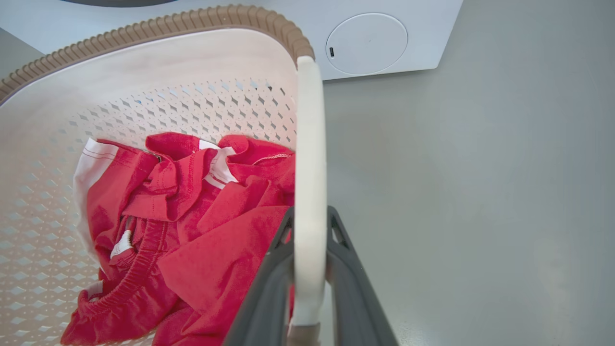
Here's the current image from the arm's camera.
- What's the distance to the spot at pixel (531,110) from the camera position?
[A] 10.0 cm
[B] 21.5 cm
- [B]
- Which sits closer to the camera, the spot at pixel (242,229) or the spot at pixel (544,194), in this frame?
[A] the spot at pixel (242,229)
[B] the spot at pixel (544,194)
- [A]
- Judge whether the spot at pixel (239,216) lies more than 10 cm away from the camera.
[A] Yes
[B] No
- [A]
